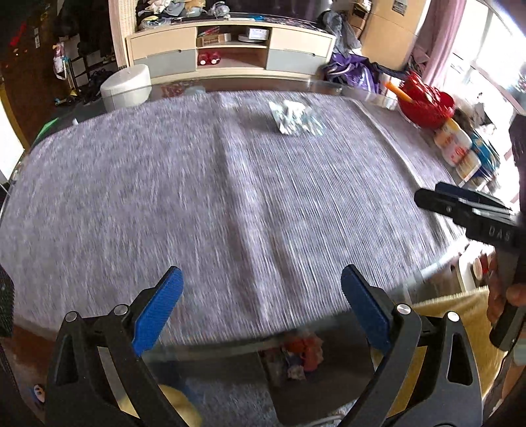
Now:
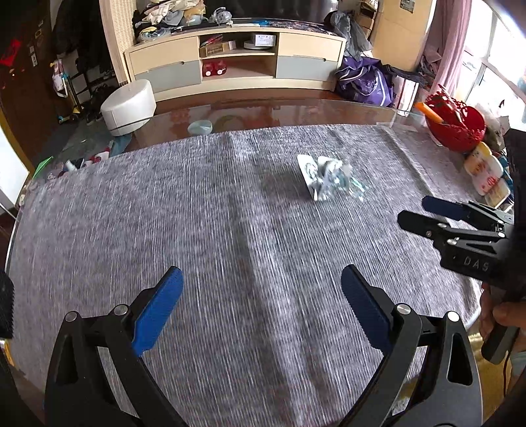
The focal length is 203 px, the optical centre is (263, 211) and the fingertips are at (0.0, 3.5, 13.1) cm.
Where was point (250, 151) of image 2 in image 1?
[234, 104]
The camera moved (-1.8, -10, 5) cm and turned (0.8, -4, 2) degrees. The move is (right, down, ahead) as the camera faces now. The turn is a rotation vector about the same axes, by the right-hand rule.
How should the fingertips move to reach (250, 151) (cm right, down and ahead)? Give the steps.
Same point in image 1: (234, 104)
Lens distortion: too large to triangulate
Depth by eye ≈ 27.9 cm
Right of the camera ≈ -1.9 cm
Down from the camera ≈ -8.5 cm
Offset = (right, down, depth) − fingertips = (-1.9, -8.5, 27.9) − (0.0, 3.5, 13.1) = (-1.9, -12.0, 14.8) cm
Between the fingers? no
